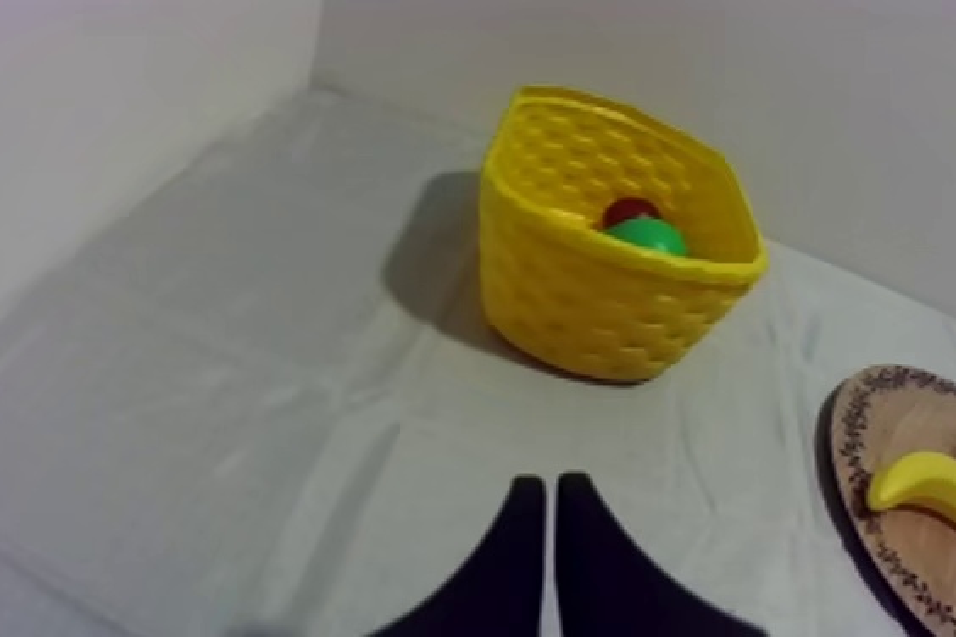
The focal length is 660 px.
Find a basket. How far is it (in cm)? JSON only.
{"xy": [594, 254], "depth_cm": 33.6}
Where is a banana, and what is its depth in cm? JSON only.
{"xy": [941, 495], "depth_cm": 38.3}
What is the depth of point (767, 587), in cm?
31.8
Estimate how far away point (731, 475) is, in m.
0.379
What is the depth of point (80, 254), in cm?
37.2
